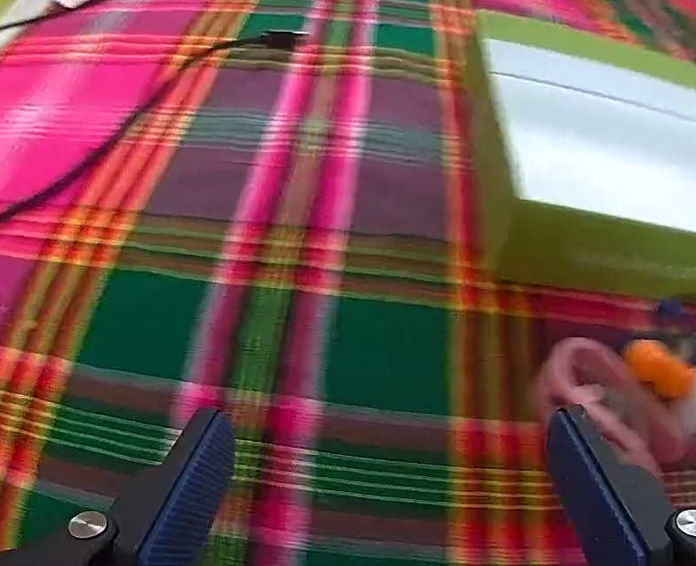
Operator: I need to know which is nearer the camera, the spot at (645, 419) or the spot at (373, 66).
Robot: the spot at (645, 419)
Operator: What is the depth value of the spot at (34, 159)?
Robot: 20.0 centimetres
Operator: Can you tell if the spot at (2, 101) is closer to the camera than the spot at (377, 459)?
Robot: nope
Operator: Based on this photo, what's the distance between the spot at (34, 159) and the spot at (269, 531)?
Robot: 17.8 centimetres
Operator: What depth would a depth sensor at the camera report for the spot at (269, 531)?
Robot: 12.3 centimetres
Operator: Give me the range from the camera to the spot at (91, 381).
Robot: 14.3 centimetres
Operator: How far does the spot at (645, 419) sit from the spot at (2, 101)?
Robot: 30.8 centimetres
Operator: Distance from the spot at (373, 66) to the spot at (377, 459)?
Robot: 19.5 centimetres
